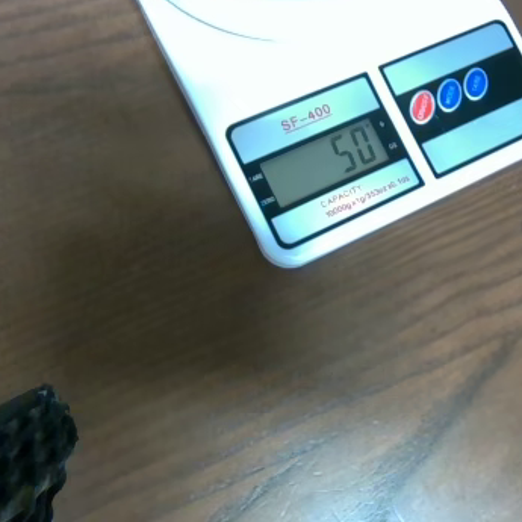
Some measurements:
Sideways and up-down adjustment to point the claw at the scale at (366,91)? Give it in centimeters. Right by 2.7 centimeters, up by 4.1 centimeters.
Project the fingertip-to-scale vector onto the approach axis: how long is it? Give it in centimeters. 14.7 centimeters.
